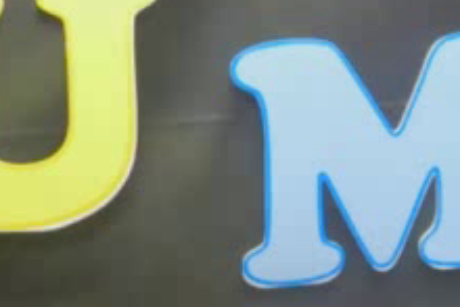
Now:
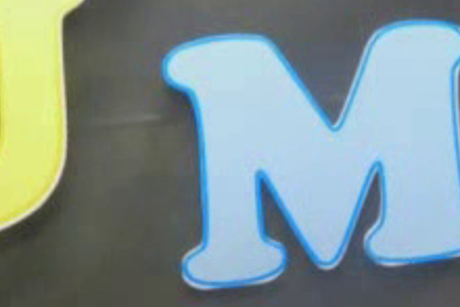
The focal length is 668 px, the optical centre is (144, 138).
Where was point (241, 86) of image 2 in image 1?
[306, 89]
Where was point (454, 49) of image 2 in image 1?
out of view
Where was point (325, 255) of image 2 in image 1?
[381, 257]
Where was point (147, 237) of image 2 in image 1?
[209, 235]
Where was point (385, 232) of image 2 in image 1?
[439, 236]
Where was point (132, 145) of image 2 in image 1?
[198, 144]
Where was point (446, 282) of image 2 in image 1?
out of view
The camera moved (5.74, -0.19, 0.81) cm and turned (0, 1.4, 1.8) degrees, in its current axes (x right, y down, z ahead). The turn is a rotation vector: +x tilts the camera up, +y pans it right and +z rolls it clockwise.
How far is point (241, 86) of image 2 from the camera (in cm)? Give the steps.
In image 1: (306, 89)
Lens distortion: too large to triangulate
Depth by eye ≈ 76.0 cm
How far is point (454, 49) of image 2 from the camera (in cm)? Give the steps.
In image 1: out of view, so can't triangulate
Depth by eye ≈ 75.4 cm
